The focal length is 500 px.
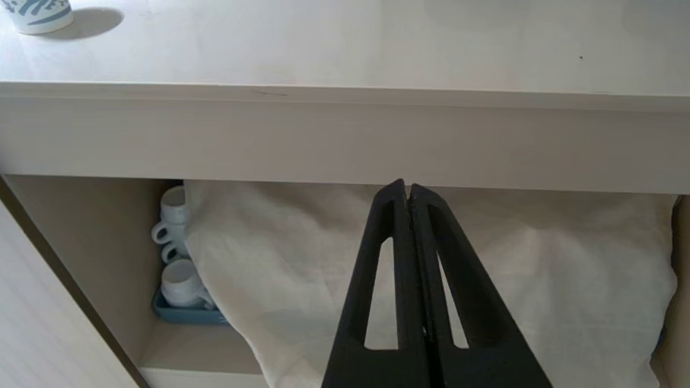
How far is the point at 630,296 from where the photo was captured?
670mm

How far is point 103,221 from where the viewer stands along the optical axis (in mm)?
673

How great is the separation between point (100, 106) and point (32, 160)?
0.391 feet

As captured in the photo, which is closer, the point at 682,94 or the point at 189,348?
the point at 682,94

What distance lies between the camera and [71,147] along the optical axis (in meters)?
0.466

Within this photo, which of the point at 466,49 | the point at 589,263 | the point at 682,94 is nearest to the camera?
the point at 682,94

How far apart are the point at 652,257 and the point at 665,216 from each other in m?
0.068

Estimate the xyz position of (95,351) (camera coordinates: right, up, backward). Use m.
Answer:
(-0.352, -0.222, -0.703)

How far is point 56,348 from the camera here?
2.331ft

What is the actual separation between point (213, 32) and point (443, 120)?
0.232 metres

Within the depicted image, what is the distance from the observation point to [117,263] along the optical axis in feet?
2.317

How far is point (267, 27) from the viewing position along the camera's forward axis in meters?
0.474

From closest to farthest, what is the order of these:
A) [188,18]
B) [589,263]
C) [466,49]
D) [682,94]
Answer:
[682,94]
[466,49]
[188,18]
[589,263]

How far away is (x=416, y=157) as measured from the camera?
0.428m

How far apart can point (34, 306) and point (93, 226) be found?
125 millimetres

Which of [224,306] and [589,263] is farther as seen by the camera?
[224,306]

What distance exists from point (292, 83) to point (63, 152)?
238mm

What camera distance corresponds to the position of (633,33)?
43.9 centimetres

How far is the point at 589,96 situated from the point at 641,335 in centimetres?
48.2

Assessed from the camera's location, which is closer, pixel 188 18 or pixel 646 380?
pixel 188 18

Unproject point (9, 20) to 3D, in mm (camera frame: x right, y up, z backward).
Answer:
(-330, 170, -511)

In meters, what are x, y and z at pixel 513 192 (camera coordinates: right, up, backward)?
(0.233, 0.002, -0.674)

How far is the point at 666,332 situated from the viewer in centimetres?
70.7
